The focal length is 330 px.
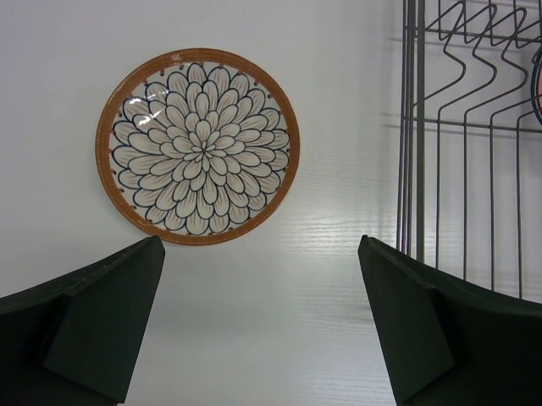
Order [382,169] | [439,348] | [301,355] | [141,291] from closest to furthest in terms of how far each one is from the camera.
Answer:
1. [439,348]
2. [141,291]
3. [301,355]
4. [382,169]

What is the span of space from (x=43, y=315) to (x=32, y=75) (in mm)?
395

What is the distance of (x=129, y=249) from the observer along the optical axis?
0.126m

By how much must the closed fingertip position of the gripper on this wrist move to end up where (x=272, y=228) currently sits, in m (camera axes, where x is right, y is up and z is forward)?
(0.005, -0.009, 0.207)

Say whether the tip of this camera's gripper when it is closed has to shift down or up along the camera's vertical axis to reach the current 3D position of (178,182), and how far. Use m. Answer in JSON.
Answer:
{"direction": "up", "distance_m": 0.041}

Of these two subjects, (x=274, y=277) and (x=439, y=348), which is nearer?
(x=439, y=348)

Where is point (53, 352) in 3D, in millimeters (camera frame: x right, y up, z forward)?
(-52, -35, 78)

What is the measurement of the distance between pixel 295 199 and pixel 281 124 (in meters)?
0.081

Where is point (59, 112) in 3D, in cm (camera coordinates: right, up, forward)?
(-23.4, 9.9, 35.9)

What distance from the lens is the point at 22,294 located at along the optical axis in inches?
3.38

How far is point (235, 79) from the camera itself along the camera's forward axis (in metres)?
0.358

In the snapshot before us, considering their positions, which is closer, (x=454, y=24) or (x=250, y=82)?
(x=250, y=82)

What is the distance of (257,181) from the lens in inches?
14.03

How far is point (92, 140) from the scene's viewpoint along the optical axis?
0.357 metres

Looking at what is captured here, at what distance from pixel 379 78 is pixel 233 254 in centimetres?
26.1

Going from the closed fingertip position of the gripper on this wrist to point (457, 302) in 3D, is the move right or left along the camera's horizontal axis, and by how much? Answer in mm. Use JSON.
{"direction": "right", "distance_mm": 48}

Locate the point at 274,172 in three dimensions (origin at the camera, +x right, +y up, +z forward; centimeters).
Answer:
(0.1, 3.2, 35.0)

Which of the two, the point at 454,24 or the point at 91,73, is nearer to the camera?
the point at 91,73

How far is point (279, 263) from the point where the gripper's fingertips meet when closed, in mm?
209

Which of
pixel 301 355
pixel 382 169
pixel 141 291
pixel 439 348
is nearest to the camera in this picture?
pixel 439 348

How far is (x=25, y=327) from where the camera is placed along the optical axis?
7.0 cm

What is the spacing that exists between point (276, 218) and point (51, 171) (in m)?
0.246

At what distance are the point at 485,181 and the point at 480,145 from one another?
0.140ft

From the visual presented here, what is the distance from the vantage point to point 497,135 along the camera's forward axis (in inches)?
15.00

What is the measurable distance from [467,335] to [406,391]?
0.144 feet

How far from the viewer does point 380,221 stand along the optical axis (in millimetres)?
363

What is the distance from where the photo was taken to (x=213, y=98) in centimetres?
36.4
